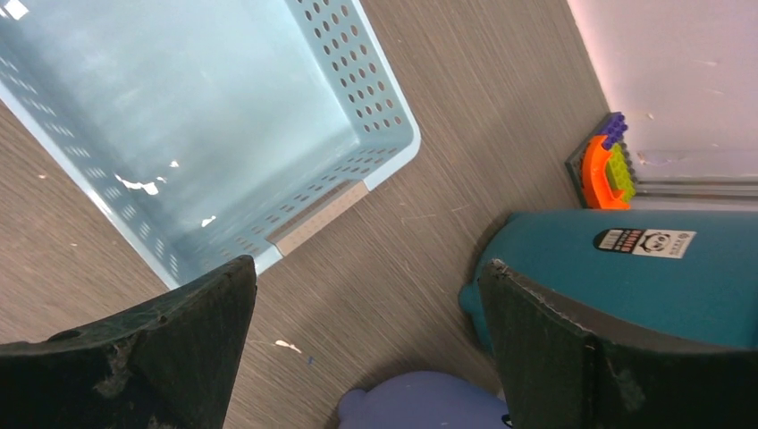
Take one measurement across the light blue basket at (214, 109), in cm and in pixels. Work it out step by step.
Physical size ≈ 23.2 cm
Edge pixels: (41, 144), (418, 144)
Apparent size = 418 - 41 = 377 px
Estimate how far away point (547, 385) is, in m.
0.092
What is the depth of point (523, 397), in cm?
10.6
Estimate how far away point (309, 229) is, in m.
0.269
